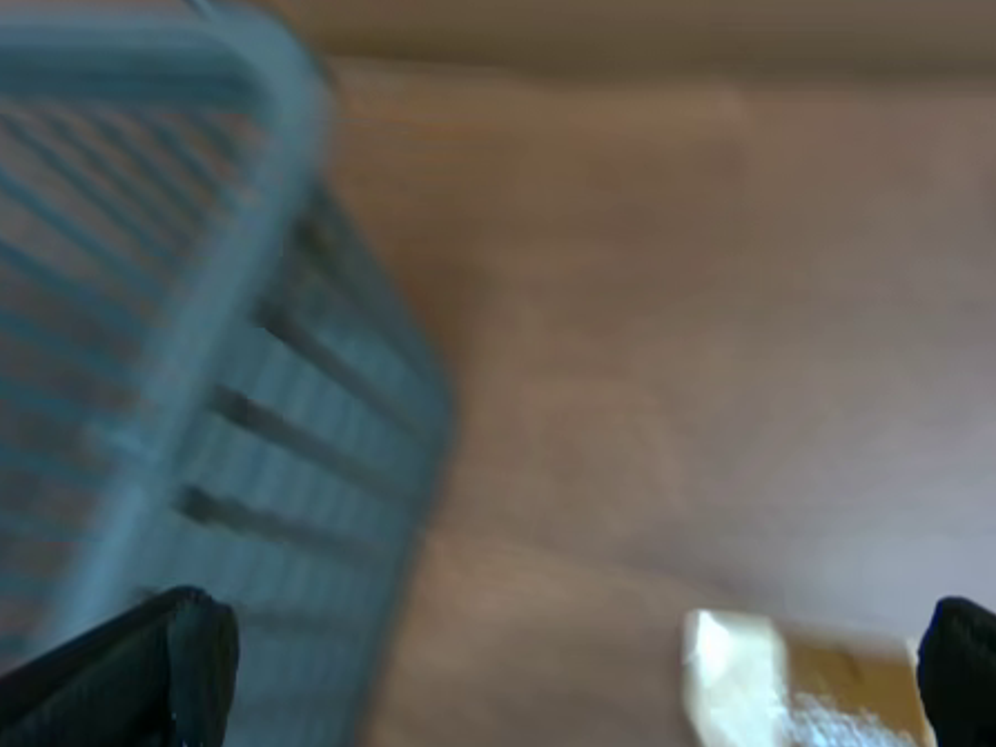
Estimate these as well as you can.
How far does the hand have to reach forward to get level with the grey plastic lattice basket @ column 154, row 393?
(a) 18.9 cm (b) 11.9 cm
(b)
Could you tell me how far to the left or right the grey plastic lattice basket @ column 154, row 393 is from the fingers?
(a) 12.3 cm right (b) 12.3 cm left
(b)
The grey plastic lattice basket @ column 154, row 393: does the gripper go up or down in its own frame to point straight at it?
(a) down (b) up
(a)
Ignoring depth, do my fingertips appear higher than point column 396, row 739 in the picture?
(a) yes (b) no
(a)
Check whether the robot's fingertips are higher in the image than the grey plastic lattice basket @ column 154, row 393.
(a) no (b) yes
(a)
